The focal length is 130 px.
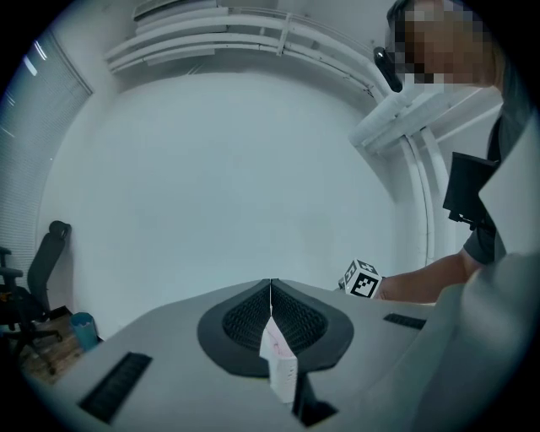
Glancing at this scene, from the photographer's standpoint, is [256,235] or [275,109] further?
[275,109]

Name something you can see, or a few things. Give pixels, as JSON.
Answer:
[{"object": "small white tag", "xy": [278, 363]}]

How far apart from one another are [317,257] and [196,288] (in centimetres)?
63.4

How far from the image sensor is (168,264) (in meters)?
0.51

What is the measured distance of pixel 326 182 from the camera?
0.71 meters

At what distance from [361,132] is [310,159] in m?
0.51

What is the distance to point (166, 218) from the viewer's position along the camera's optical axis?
1.761 feet

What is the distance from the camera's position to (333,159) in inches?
29.56

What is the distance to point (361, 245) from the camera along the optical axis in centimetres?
70.2

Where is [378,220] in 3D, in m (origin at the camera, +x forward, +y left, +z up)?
(0.761, -0.787, -0.032)

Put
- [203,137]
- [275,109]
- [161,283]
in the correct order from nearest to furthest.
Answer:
[161,283] → [203,137] → [275,109]

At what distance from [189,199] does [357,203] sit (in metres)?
0.98

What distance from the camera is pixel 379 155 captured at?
0.88 meters

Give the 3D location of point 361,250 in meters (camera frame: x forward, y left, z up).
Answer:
(0.698, -0.585, -0.217)

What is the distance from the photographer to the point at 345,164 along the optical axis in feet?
2.52

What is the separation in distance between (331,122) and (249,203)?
0.91 metres

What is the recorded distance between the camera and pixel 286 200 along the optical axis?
0.65m

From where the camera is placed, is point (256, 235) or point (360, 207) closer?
point (256, 235)
